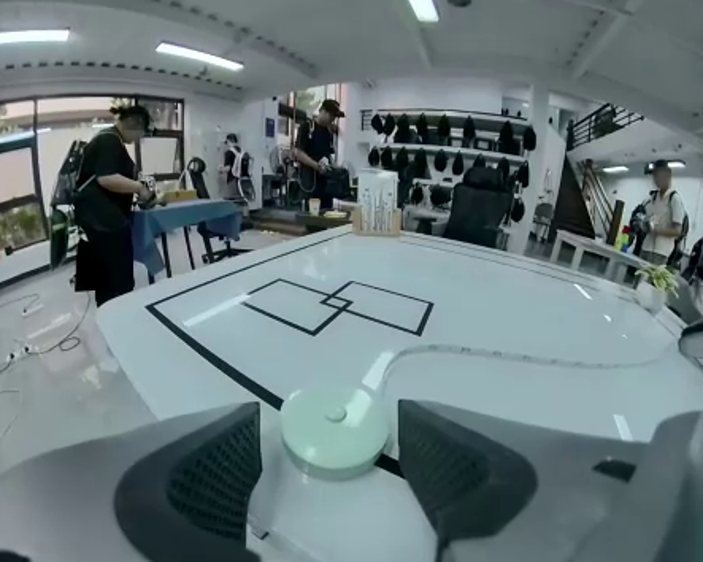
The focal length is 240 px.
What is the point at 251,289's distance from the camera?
0.24m

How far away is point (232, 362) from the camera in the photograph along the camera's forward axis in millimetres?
140

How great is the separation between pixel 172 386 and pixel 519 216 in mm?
3236

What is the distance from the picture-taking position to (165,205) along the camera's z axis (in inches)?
59.29

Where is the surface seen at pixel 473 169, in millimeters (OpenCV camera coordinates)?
(1004, -912, 1770)

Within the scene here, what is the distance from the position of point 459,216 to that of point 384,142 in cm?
175.0

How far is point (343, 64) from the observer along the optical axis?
3.01 m

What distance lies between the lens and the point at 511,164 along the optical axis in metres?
2.37

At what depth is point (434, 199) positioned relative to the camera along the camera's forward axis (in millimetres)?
2892

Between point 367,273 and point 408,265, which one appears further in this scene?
point 408,265

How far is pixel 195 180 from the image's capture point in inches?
76.79

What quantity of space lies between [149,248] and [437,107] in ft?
29.40

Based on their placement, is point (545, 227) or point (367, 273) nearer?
point (367, 273)

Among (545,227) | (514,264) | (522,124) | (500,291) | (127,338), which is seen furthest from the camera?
(545,227)

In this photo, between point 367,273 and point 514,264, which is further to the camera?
point 514,264

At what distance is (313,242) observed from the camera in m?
0.44

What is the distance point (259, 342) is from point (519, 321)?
25.0 cm

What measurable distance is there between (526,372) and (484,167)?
6.749 feet

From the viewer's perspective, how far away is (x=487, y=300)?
0.26m

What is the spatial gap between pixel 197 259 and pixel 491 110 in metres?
9.39

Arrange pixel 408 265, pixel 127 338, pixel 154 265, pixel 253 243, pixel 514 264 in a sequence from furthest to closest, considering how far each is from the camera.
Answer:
pixel 253 243 > pixel 154 265 > pixel 514 264 > pixel 408 265 > pixel 127 338

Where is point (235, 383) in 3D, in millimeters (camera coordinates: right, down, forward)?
(-68, 61, 125)

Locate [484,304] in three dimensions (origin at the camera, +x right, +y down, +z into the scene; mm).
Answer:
(152, 25, 256)
